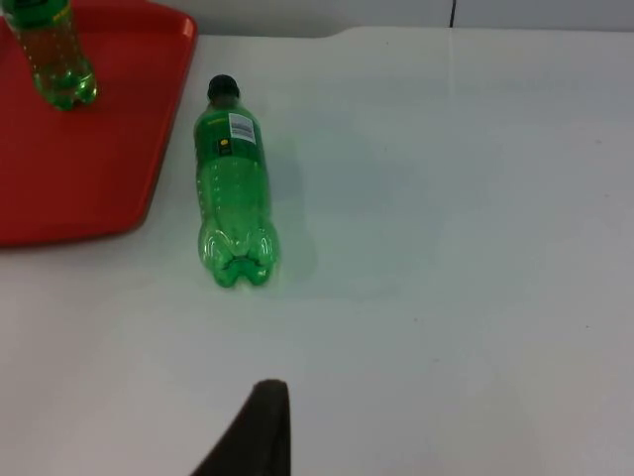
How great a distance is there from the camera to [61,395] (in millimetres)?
427

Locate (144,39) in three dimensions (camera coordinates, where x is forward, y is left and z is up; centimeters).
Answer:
(71.5, 20.2, 25.4)

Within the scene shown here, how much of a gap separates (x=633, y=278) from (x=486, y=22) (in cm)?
37.0

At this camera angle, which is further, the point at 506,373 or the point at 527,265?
the point at 527,265

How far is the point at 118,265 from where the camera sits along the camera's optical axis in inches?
19.73

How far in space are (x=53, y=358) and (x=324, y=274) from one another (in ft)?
0.69

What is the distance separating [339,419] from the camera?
0.41m

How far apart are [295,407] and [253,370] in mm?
43

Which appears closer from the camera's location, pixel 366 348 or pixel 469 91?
pixel 366 348

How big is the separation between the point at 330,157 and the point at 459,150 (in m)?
0.12

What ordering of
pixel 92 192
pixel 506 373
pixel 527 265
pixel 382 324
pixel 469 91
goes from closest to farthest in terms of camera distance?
pixel 506 373 → pixel 382 324 → pixel 527 265 → pixel 92 192 → pixel 469 91

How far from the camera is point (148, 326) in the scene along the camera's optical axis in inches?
18.16

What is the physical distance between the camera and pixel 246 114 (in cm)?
54.2

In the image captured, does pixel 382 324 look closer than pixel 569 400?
No

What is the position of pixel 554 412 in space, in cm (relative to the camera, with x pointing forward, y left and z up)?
(40.9, -16.0, -10.5)

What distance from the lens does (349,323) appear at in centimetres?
45.8

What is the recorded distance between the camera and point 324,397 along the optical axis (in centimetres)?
42.0

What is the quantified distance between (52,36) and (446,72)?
1.306 ft

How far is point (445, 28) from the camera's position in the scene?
71.6 centimetres

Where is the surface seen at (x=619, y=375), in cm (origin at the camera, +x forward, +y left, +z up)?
(42.5, -21.2, -8.4)

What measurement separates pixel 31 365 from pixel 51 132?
0.882 ft

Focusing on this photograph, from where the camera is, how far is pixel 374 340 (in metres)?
0.45

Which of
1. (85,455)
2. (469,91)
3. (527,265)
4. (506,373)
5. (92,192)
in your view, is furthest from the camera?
(469,91)
